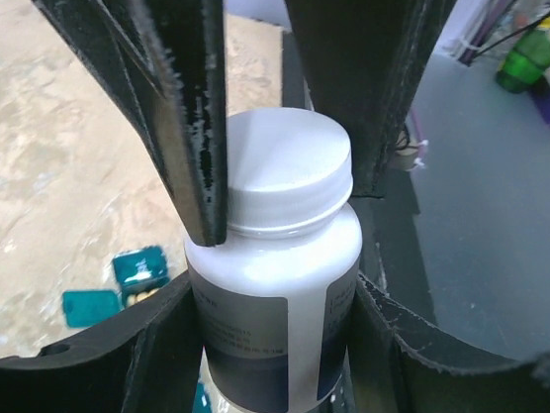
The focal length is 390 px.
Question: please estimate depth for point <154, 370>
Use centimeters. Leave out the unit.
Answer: 9.0

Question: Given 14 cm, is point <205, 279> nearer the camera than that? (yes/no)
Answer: yes

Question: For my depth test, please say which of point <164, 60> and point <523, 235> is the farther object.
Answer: point <523, 235>

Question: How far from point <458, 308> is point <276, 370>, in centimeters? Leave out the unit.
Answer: 32.4

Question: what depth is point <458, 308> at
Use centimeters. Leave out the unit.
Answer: 37.1

